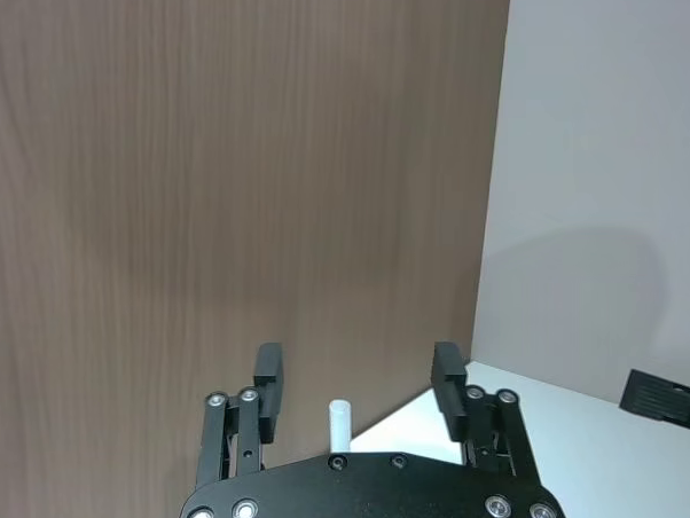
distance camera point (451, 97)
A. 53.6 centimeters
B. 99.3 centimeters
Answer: A
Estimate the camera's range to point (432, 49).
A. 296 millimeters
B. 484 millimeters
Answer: B
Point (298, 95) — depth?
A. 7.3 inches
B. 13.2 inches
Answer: B
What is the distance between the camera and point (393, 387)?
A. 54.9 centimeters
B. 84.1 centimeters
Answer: A
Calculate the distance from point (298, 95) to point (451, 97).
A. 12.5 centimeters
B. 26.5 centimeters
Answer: B
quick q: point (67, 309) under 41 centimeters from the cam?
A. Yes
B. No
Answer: A
